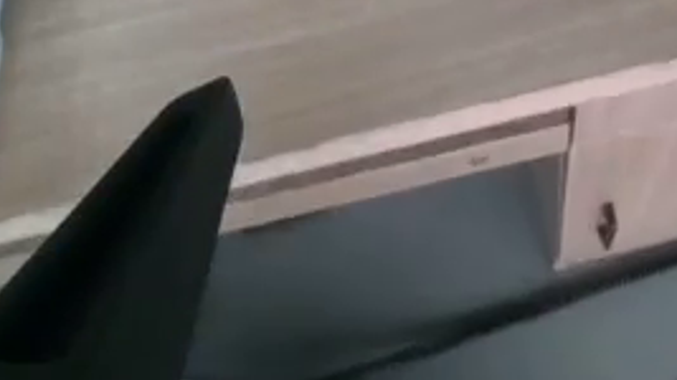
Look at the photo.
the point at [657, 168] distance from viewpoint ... 0.621m
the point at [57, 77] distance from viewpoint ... 0.428m
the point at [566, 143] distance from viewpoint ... 0.504m
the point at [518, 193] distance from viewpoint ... 1.099m
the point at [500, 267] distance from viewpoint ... 1.075m
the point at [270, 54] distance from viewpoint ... 0.407m
